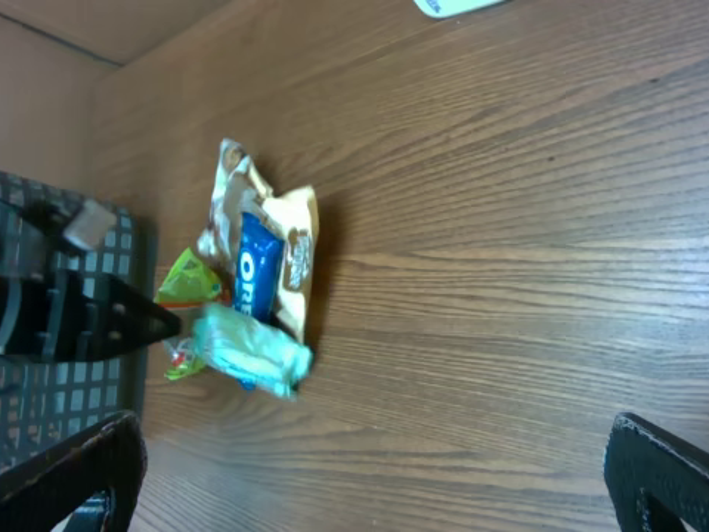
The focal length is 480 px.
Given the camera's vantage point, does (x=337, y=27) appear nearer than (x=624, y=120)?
No

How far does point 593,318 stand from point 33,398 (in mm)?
634

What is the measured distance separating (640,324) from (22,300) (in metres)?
0.429

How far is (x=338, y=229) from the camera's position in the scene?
0.500m

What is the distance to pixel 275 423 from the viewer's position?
53.1cm

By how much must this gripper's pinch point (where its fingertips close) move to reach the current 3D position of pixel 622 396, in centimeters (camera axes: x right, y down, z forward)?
(17.7, 5.4, 22.0)

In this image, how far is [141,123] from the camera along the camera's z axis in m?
0.825

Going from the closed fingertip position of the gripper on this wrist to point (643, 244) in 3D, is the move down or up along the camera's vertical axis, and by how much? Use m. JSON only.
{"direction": "up", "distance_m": 0.049}

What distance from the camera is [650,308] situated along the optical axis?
0.310 metres

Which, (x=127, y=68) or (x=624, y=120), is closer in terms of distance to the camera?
(x=624, y=120)

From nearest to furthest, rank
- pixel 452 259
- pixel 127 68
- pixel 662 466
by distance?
pixel 662 466, pixel 452 259, pixel 127 68

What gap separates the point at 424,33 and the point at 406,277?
23.5 cm

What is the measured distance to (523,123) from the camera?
15.01 inches

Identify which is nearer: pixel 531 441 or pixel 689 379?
pixel 689 379

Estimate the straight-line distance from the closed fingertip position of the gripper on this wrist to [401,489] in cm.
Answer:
36.5

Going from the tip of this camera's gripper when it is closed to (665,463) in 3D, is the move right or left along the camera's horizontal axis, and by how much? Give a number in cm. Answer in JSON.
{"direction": "right", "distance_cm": 4.6}

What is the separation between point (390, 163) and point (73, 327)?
0.302m

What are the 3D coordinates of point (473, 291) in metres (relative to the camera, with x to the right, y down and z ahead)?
(0.099, 0.021, 0.395)

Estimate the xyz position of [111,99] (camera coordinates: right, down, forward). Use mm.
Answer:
(-461, -316, 920)

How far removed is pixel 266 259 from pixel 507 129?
0.255 metres

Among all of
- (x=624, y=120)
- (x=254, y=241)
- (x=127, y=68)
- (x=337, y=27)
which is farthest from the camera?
(x=127, y=68)

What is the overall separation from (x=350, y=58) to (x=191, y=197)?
0.315 m

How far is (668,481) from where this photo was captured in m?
0.073

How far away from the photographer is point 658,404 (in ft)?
0.987

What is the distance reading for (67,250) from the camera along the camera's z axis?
0.390 metres

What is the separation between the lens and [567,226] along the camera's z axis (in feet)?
1.148

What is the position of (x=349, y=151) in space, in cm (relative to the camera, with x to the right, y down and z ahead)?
(-0.5, -12.0, 50.3)
